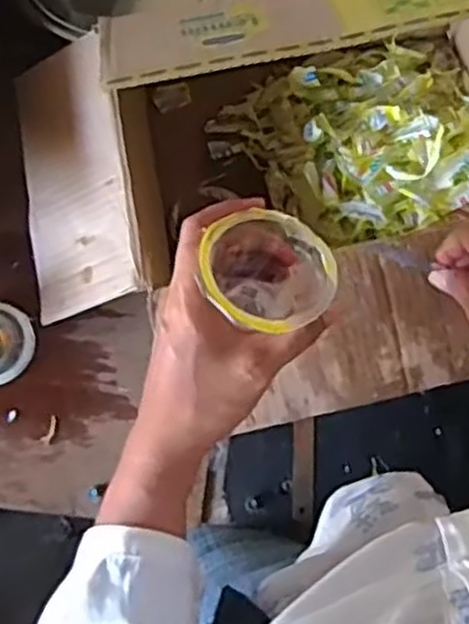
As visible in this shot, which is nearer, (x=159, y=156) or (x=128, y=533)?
(x=128, y=533)

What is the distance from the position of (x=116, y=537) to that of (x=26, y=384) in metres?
0.369

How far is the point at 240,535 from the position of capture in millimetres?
684

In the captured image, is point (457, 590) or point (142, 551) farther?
point (142, 551)

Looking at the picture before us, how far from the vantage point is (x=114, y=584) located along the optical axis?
39.3 cm

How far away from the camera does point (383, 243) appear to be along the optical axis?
594 millimetres

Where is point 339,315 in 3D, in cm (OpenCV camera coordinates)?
(8.2, 0.2, 60.1)

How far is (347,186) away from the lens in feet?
2.241

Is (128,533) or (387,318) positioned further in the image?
(387,318)

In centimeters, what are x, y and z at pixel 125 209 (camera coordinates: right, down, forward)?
(-8.5, -8.3, 62.9)

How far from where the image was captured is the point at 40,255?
2.262 ft

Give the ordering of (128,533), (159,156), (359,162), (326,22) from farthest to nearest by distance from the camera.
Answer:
(159,156) > (359,162) > (326,22) > (128,533)

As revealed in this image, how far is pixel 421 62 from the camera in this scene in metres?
0.734

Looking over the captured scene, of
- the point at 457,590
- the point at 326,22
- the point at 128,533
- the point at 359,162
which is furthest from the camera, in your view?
the point at 359,162

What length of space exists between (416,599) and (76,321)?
51.9 centimetres

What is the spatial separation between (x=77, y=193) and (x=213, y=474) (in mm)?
270

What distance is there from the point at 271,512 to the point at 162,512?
30.2 centimetres

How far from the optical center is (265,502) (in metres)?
0.695

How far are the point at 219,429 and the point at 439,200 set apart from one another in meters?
0.341

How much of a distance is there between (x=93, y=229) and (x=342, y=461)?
29.5cm

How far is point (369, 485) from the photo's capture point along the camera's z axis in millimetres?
551

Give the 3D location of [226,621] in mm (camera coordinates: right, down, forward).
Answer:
(-2, 194, 524)

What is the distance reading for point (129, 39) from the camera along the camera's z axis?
0.616 m
